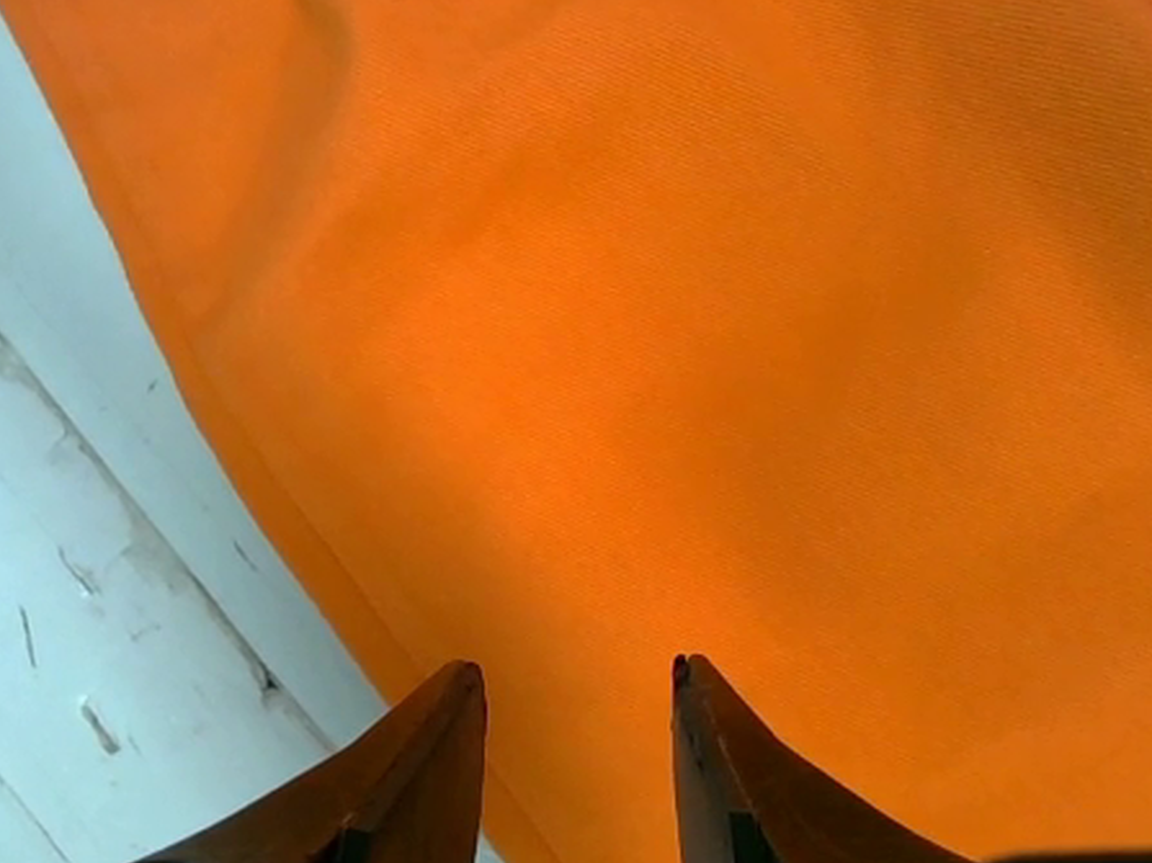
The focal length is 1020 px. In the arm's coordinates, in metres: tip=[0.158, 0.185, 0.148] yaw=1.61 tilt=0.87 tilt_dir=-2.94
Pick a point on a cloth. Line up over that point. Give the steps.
Cloth: at (815, 258)
Spot straight below the gripper: (686, 613)
Offset right in the picture ≈ 0.034 m
Offset up in the picture ≈ 0.087 m
Picture right, in the arm's axes = (cos(yaw), sin(yaw)) = (cos(1.61), sin(1.61)) = (-0.039, 0.999)
Picture up, in the arm's axes = (-sin(yaw), cos(yaw)) = (-0.999, -0.039)
Move = offset right * picture right + offset up * picture up = 0.034 * (-0.039, 0.999) + 0.087 * (-0.999, -0.039) = (-0.088, 0.031) m
Goal = tip + move = (0.158, 0.185) + (-0.088, 0.031) = (0.070, 0.216) m
Distance to move = sqrt((-0.088)^2 + 0.031^2) = 0.093 m
Lined up before the move (within 0.02 m)? 0.093 >= 0.02, so no
